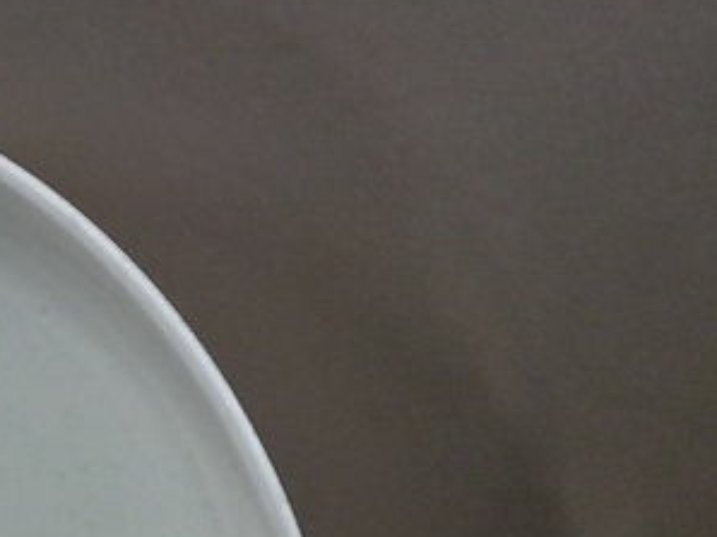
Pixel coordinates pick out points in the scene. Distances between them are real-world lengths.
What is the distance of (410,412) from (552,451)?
2.2 cm

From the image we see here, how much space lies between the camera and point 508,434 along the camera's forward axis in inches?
7.09

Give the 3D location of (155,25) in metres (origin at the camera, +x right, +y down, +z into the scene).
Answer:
(-0.034, -0.041, 0.182)

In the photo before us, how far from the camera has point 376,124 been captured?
17.8 centimetres

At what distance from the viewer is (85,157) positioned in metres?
0.19

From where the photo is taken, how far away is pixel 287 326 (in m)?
0.18

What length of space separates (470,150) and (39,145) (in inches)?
2.90

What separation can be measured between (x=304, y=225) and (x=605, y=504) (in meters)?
0.06

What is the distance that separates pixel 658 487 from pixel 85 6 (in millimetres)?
119

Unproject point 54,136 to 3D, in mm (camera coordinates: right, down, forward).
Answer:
(-53, -23, 188)

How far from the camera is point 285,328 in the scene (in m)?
0.18

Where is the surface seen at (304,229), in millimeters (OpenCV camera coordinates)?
(-9, -6, 182)

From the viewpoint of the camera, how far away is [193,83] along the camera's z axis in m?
0.18

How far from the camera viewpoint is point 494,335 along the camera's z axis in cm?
17.9

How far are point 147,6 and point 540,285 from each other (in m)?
0.08

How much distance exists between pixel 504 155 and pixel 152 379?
0.07m

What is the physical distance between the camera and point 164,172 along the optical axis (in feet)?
0.61

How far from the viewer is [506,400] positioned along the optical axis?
0.18 metres
